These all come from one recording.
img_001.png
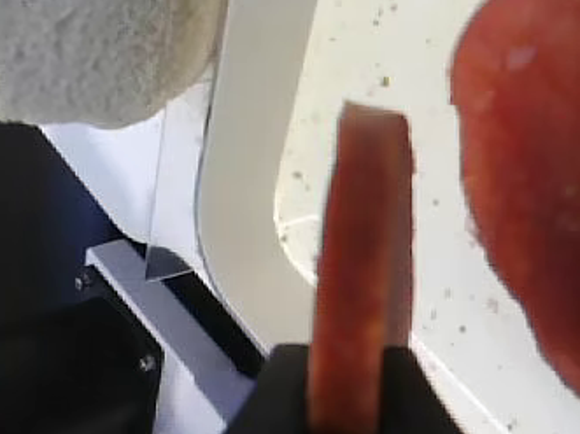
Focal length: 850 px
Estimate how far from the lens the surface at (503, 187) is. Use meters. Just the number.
0.157
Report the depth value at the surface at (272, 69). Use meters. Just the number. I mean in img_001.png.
0.248
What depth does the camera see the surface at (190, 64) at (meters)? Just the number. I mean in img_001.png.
0.275
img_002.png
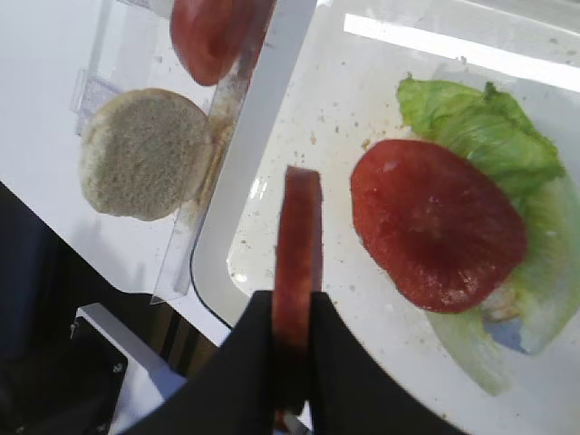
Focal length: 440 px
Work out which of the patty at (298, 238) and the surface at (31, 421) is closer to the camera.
patty at (298, 238)
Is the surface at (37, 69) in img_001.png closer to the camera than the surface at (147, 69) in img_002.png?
yes
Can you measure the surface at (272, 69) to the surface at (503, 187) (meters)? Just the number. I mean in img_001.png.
0.108
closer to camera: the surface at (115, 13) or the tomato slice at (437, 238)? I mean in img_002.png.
tomato slice at (437, 238)
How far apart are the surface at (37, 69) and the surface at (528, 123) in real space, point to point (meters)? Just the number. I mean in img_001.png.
0.160
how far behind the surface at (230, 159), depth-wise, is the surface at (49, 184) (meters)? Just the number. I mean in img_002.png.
0.156
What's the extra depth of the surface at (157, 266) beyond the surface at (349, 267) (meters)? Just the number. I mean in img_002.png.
0.095
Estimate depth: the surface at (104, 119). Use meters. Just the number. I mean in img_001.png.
0.275
